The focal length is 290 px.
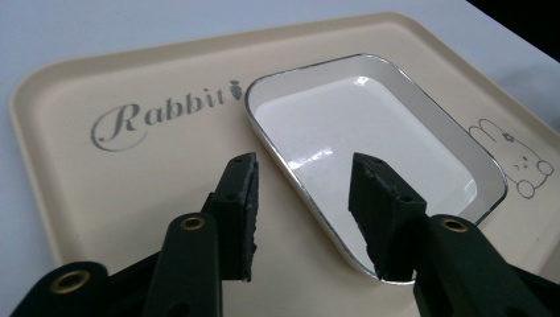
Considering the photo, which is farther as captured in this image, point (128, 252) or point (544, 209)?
point (544, 209)

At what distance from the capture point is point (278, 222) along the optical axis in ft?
0.54

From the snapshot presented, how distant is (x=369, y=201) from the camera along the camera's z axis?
9.2cm

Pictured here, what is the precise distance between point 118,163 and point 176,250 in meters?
0.12

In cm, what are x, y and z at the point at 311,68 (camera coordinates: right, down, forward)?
(2.4, -7.2, 22.7)

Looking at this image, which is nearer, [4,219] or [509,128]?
[4,219]

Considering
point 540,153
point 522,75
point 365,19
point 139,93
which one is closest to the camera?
point 139,93

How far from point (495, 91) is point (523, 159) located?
3.20 inches

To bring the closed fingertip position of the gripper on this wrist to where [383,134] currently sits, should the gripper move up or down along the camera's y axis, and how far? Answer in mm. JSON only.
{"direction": "up", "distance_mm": 27}

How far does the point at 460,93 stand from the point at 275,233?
0.824 feet

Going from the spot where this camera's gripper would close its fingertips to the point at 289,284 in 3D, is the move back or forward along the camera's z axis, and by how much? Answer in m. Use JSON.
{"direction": "forward", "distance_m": 0.034}

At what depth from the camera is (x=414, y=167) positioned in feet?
0.71

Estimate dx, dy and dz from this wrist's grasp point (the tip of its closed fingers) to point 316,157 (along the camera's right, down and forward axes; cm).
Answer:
(1.5, -0.8, 8.5)

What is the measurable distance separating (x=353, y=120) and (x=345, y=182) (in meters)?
0.06

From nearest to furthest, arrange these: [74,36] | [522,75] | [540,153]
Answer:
[74,36] → [540,153] → [522,75]

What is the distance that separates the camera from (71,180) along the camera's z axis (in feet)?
0.49

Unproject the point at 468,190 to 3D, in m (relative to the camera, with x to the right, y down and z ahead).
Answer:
(0.141, 0.024, 0.214)

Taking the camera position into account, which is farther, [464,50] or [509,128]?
[464,50]

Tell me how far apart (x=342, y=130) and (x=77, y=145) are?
174 millimetres

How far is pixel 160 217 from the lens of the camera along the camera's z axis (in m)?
0.15

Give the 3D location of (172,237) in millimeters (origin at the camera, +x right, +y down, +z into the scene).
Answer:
(-24, 18, 65)

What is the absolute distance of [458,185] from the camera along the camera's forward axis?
216mm

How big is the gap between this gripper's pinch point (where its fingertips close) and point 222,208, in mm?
46

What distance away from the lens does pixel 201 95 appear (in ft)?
0.67

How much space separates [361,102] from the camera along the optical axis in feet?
0.80

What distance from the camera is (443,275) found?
6.1 centimetres

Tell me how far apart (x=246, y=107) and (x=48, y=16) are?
178 mm
